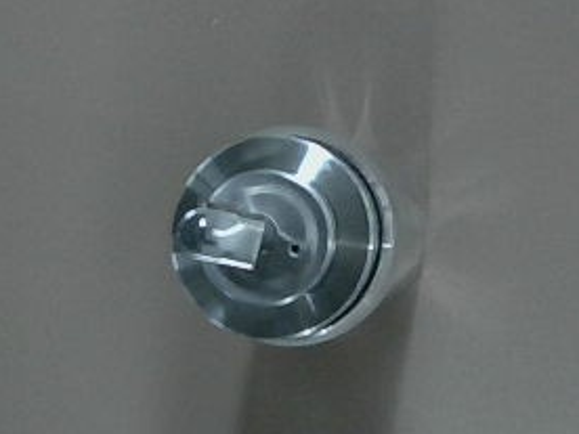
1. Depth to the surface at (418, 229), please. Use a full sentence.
The camera is separated from the surface at (418, 229) by 15.7 inches.
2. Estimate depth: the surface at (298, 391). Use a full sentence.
The estimated depth of the surface at (298, 391) from the camera is 16.1 inches.
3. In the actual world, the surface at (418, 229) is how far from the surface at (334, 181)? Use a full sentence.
The real-world distance between the surface at (418, 229) and the surface at (334, 181) is approximately 6.5 inches.
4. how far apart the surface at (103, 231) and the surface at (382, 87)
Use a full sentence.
The direct distance between the surface at (103, 231) and the surface at (382, 87) works out to 5.2 inches.
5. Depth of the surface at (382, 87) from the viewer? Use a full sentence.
The estimated depth of the surface at (382, 87) from the camera is 15.8 inches.
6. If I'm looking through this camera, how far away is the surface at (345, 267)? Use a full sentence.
Relative to the camera, the surface at (345, 267) sits at a depth of 9.5 inches.
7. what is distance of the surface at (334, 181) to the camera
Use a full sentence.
Relative to the camera, the surface at (334, 181) sits at a depth of 9.4 inches.
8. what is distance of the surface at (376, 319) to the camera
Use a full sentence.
The distance from the camera to the surface at (376, 319) is 15.9 inches.
